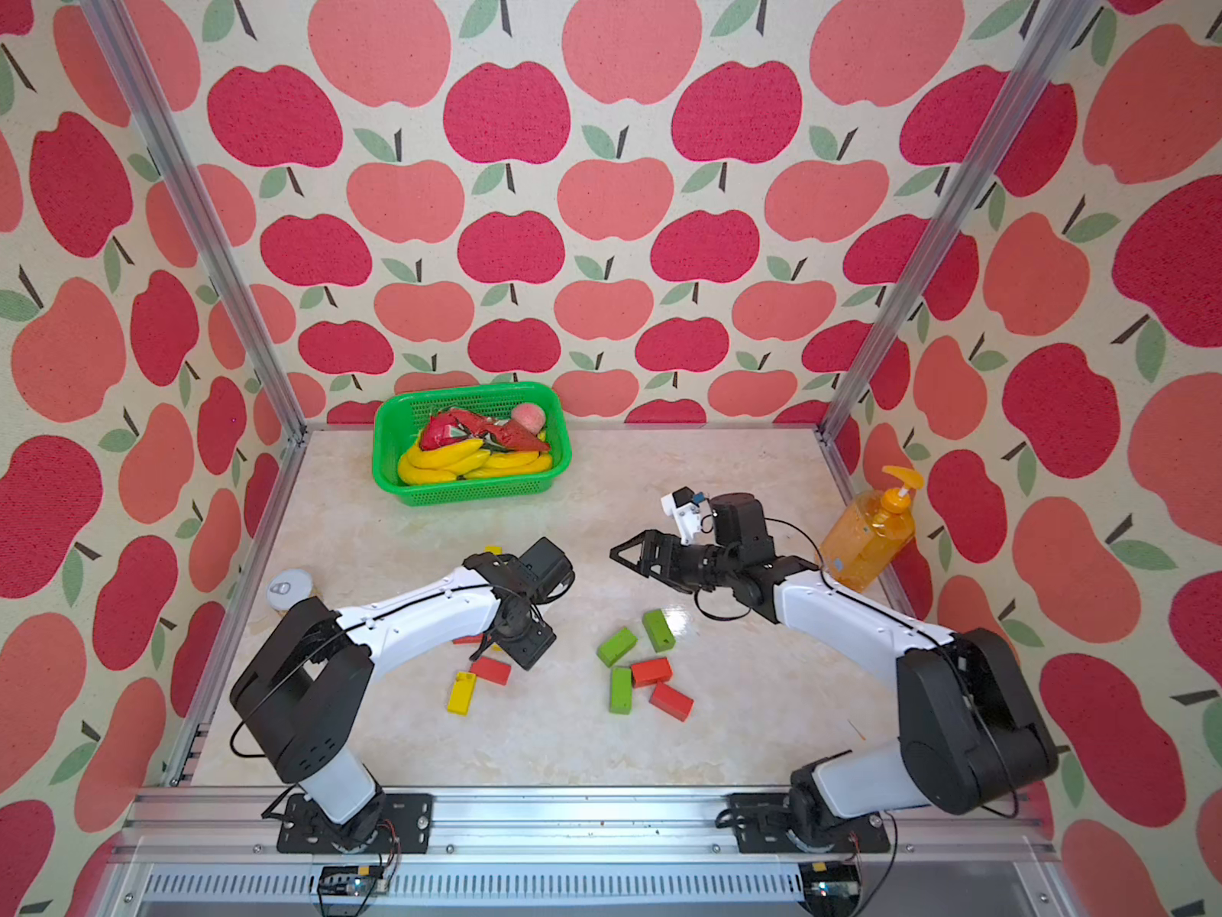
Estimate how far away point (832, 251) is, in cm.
96.9
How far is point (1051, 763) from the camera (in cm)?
44.5
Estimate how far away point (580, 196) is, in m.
0.909
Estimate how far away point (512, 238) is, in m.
0.962
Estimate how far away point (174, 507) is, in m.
0.857
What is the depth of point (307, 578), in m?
0.932
